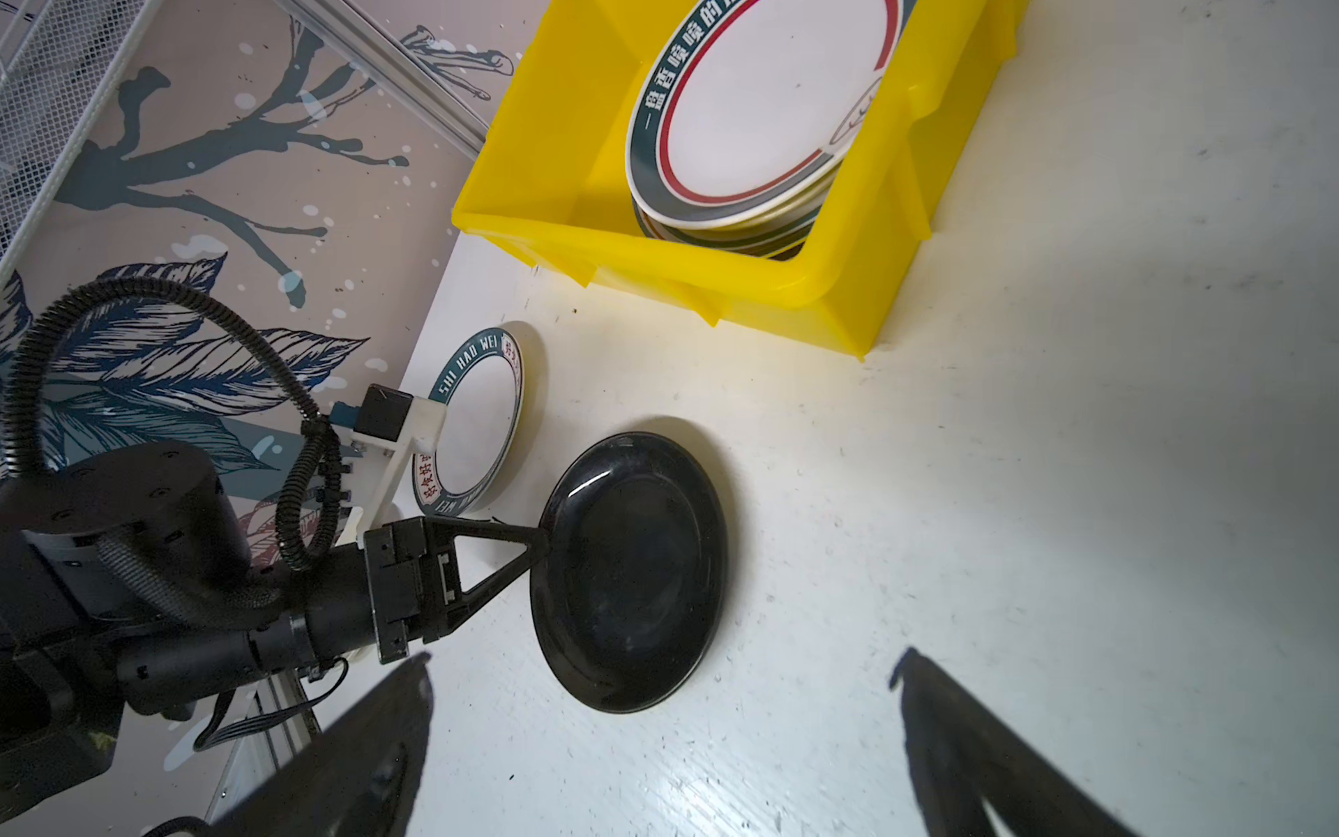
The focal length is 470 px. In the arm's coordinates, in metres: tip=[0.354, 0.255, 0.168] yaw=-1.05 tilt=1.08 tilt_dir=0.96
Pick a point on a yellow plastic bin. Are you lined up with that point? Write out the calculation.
Yellow plastic bin: pixel (546, 199)
Spot straight below the gripper: (879, 665)
Error right in the image ≈ -0.215 m
Error up in the image ≈ 0.368 m
Image right, in the arm's axes = (cos(yaw), sin(yaw)) = (cos(-1.05), sin(-1.05)) = (0.498, -0.867)
Image up, in the arm's axes = (-sin(yaw), cos(yaw)) = (0.867, 0.498)
Move = error right * image right + error up * image up = -0.215 * (0.498, -0.867) + 0.368 * (0.867, 0.498) = (0.212, 0.370) m
Goal = tip + move = (0.354, 0.255) + (0.212, 0.370) = (0.566, 0.625) m
Length of the move = sqrt(0.212^2 + 0.370^2) = 0.426 m
Lined up (within 0.02 m)? 0.426 >= 0.02, so no
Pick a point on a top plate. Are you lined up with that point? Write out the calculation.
Top plate: pixel (760, 88)
Spot straight below the gripper: (879, 665)
Error right in the image ≈ 0.009 m, after correcting for the viewing angle (in raw pixels, the point is left of the landing spot)
Error up in the image ≈ 0.274 m
Image right, in the arm's axes = (cos(yaw), sin(yaw)) = (cos(-1.05), sin(-1.05)) = (0.498, -0.867)
Image up, in the arm's axes = (-sin(yaw), cos(yaw)) = (0.867, 0.498)
Move = error right * image right + error up * image up = 0.009 * (0.498, -0.867) + 0.274 * (0.867, 0.498) = (0.242, 0.129) m
Goal = tip + move = (0.354, 0.255) + (0.242, 0.129) = (0.596, 0.384) m
Length of the move = sqrt(0.242^2 + 0.129^2) = 0.274 m
Lined up (within 0.02 m)? 0.274 >= 0.02, so no
